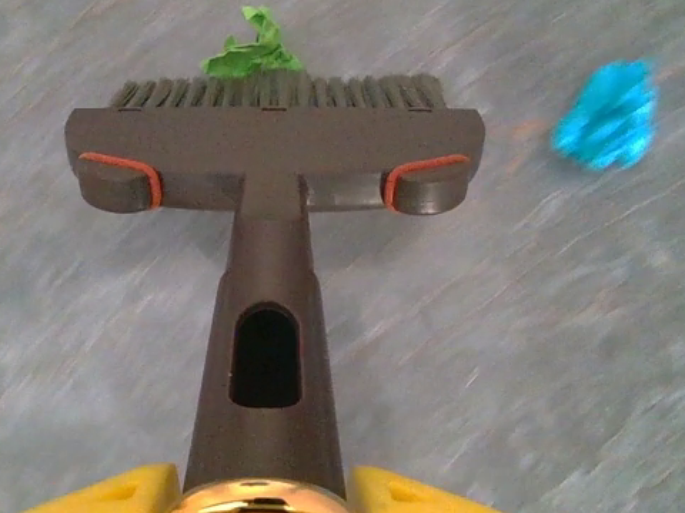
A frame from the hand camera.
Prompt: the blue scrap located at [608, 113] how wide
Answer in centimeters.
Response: 4 centimeters

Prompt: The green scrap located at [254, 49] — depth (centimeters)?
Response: 26 centimeters

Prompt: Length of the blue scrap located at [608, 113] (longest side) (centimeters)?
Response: 5 centimeters

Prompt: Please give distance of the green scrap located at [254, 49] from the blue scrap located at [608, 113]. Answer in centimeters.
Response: 16 centimeters

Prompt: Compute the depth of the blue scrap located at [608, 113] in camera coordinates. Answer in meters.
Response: 0.23 meters

